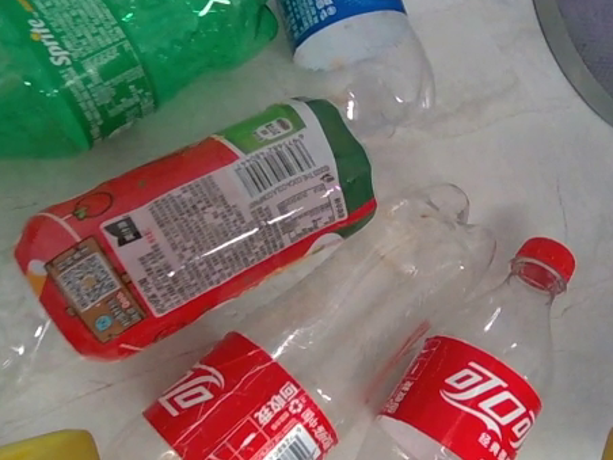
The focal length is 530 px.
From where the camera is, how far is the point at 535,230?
321 mm

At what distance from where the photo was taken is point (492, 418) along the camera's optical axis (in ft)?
0.702

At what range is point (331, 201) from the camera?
0.198 meters

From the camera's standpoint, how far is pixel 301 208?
0.635 ft

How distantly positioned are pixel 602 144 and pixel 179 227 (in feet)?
1.014

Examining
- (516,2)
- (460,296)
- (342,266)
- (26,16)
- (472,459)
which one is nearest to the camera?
(26,16)

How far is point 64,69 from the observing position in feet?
0.596

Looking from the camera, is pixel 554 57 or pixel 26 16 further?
pixel 554 57

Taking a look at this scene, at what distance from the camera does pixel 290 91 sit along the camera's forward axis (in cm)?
27.6

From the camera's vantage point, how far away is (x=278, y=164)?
19.2cm

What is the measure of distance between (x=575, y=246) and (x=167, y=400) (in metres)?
0.269

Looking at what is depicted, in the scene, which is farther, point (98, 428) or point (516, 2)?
point (516, 2)

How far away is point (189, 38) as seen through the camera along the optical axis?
20.6 cm

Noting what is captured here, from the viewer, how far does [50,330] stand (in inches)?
8.59

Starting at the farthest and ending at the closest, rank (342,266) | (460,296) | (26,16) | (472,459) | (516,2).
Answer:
(516,2), (460,296), (342,266), (472,459), (26,16)

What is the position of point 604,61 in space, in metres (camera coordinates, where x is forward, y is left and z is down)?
(0.308, -0.177, -0.100)

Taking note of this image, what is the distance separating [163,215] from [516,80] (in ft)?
0.839

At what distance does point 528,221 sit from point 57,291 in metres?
0.263

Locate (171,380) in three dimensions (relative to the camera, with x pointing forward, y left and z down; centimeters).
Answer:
(23.1, 5.8, 6.5)

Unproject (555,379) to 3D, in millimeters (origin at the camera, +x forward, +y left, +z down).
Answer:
(307, -151, 90)

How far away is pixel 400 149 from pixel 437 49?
0.072 m

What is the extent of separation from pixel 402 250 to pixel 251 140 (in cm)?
12.0
